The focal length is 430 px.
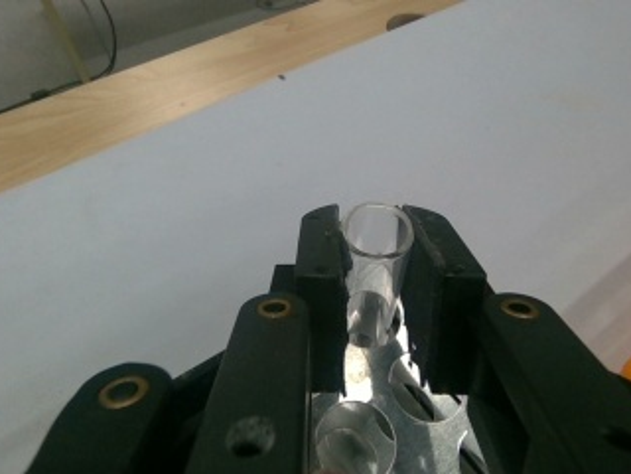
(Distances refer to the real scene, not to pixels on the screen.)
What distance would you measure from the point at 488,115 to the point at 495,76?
0.149 ft

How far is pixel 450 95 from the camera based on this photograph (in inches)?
11.42

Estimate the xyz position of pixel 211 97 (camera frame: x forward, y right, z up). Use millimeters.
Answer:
(321, -77, 104)

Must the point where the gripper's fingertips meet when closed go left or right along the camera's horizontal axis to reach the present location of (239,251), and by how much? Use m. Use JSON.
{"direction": "left", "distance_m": 0.051}

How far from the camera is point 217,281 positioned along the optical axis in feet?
0.69

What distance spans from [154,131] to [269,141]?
73 millimetres

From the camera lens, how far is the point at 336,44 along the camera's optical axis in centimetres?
36.0

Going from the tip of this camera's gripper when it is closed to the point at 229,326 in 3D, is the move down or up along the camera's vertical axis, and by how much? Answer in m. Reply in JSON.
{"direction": "down", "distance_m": 0.033}

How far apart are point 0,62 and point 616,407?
6.467 feet

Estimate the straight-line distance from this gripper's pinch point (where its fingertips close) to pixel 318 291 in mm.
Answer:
35

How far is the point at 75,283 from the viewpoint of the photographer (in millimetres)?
209

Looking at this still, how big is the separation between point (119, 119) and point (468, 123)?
0.24m

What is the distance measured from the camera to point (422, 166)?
0.25 meters

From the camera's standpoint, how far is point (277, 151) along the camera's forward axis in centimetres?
25.9

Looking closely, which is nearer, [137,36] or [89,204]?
[89,204]

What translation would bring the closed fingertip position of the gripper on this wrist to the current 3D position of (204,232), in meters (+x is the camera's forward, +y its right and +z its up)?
(0.112, -0.071, 0.010)

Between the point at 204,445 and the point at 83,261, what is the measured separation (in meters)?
0.20

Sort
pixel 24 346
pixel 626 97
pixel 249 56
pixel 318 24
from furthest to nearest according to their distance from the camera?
1. pixel 318 24
2. pixel 249 56
3. pixel 626 97
4. pixel 24 346

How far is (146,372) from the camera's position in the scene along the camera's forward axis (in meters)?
0.06

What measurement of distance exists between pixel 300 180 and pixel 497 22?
23.3 centimetres

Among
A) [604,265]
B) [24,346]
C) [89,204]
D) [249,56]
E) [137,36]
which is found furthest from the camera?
[137,36]

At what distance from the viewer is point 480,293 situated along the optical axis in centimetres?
7.8

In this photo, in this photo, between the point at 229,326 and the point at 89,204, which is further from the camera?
the point at 89,204

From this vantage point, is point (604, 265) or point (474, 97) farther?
point (474, 97)

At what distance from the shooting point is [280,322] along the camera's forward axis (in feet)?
0.23

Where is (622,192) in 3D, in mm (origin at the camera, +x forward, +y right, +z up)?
(241, 178, 26)

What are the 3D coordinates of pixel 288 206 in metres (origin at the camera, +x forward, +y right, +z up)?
(0.235, -0.014, 0.017)
